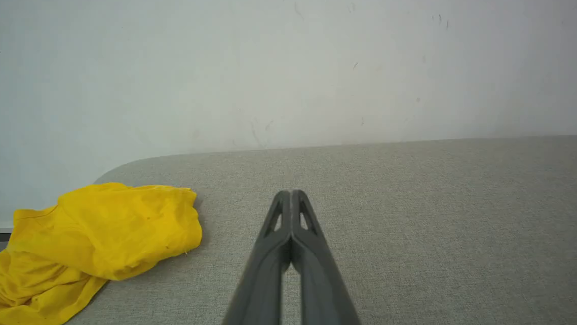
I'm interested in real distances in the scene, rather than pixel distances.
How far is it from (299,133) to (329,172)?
258 mm

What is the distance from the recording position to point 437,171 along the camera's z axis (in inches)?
14.48

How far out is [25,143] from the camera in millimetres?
662

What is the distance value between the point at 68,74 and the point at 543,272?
0.872 meters

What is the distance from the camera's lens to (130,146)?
2.173ft

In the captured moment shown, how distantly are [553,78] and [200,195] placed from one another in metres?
0.802

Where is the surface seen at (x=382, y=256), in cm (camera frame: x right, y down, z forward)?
(9.7, 9.8, 24.7)

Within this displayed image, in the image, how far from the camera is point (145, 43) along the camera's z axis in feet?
1.729

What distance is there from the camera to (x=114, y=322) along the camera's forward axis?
8.76 inches

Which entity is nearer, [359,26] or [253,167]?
[253,167]

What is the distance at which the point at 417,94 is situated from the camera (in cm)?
56.6

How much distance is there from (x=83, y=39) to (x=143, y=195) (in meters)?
0.455

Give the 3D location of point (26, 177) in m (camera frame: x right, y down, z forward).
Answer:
(-0.775, 0.044, 0.728)

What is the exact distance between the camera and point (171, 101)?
59.3 cm

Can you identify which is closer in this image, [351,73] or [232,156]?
[232,156]

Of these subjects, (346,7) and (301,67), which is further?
(301,67)

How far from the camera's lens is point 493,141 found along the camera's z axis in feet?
1.460
